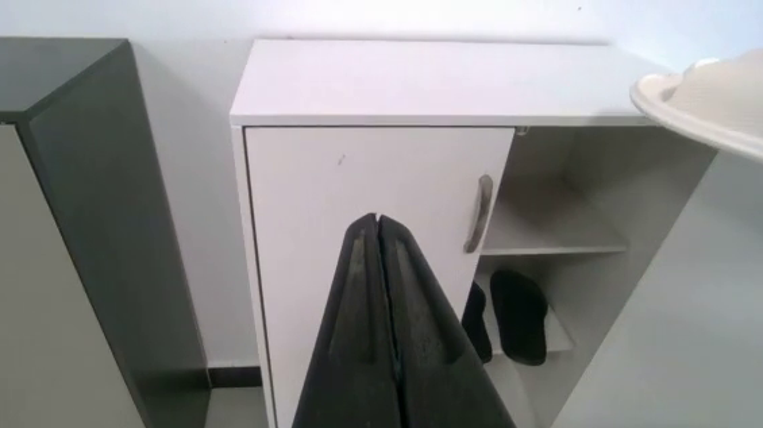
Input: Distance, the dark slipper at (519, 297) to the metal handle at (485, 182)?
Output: 16.1 inches.
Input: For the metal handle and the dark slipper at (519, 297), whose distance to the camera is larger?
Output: The dark slipper.
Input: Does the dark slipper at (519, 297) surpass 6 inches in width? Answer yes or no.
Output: No.
